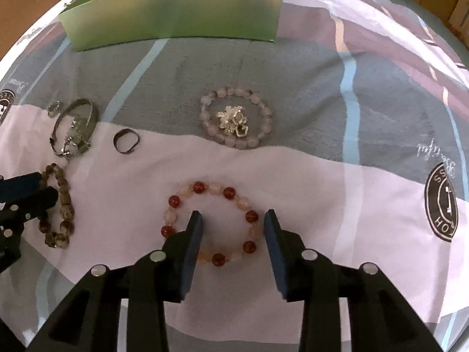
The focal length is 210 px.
Prompt: Output the position of the gold charm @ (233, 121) relative to the camera: x, y, z in cm, axes x right, y down, z forward.
Response: [-0.1, -3.0, 14.6]

